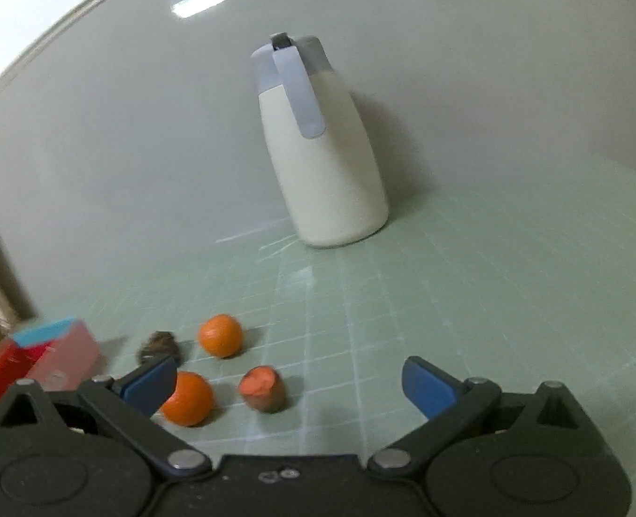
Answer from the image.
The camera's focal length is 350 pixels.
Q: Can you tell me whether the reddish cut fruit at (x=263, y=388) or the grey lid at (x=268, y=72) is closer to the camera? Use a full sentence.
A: Of the grey lid at (x=268, y=72) and the reddish cut fruit at (x=263, y=388), the one nearer the lens is the reddish cut fruit.
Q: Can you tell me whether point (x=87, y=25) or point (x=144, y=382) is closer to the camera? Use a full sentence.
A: Of point (x=144, y=382) and point (x=87, y=25), the one nearer the lens is point (x=144, y=382).
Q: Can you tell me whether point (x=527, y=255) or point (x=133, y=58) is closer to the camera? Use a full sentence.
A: Of point (x=133, y=58) and point (x=527, y=255), the one nearer the lens is point (x=527, y=255).
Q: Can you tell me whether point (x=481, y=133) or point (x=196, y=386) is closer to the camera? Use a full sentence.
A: Of point (x=196, y=386) and point (x=481, y=133), the one nearer the lens is point (x=196, y=386).
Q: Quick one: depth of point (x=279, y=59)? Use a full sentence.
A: The scene depth at point (x=279, y=59) is 0.319 m.
